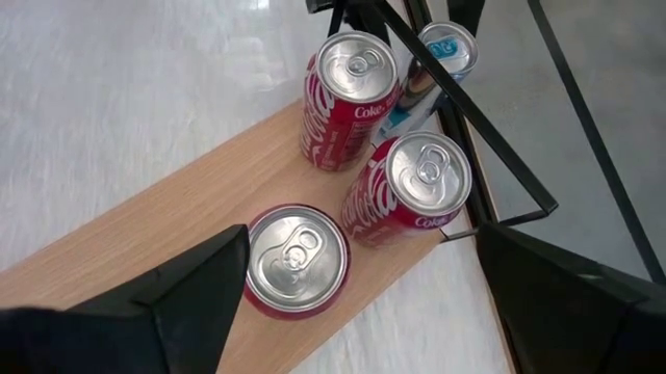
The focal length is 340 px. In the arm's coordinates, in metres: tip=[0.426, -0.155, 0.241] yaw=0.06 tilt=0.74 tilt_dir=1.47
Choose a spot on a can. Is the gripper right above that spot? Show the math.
Can: at (352, 87)
Going straight down, the gripper lands at: (328, 271)
Offset right in the image ≈ 0.013 m
Offset up in the image ≈ 0.111 m
Image right, in the arm's axes = (cos(yaw), sin(yaw)) = (cos(0.06), sin(0.06)) = (0.998, 0.060)
Image up, in the arm's axes = (-sin(yaw), cos(yaw)) = (-0.060, 0.998)
Move = offset right × image right + offset up × image up = 0.013 × (0.998, 0.060) + 0.111 × (-0.060, 0.998) = (0.006, 0.112) m
New position = tip + move = (0.426, -0.155) + (0.006, 0.112) = (0.432, -0.043) m
Distance to move = √(0.006² + 0.112²) = 0.112 m
Lined up (within 0.02 m)? 0.112 ≥ 0.02, so no
